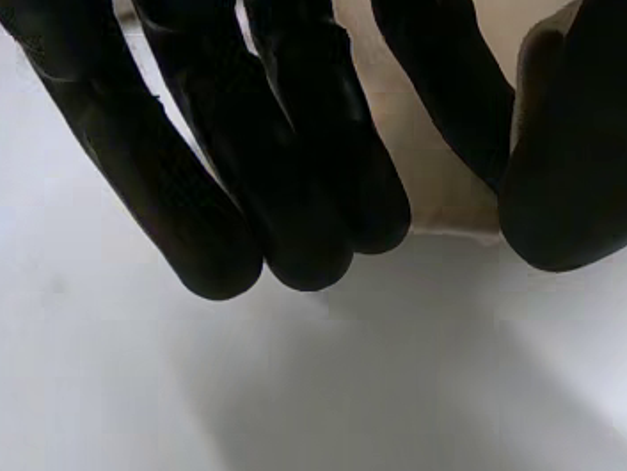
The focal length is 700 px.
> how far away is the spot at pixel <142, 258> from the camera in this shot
About 25.9 centimetres.
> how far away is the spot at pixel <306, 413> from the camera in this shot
About 18.3 centimetres.
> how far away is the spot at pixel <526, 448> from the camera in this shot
About 15.6 centimetres.
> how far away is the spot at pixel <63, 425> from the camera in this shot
About 21.6 centimetres.
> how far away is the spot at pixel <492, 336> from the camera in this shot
About 17.5 centimetres.
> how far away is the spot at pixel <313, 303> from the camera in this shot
About 20.4 centimetres.
